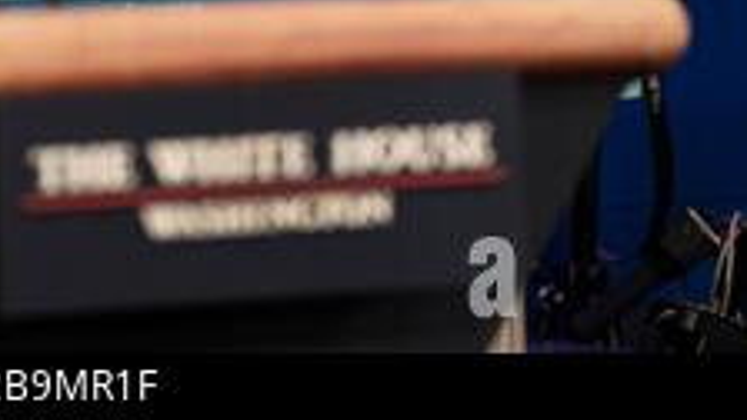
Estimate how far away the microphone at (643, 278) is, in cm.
578.9
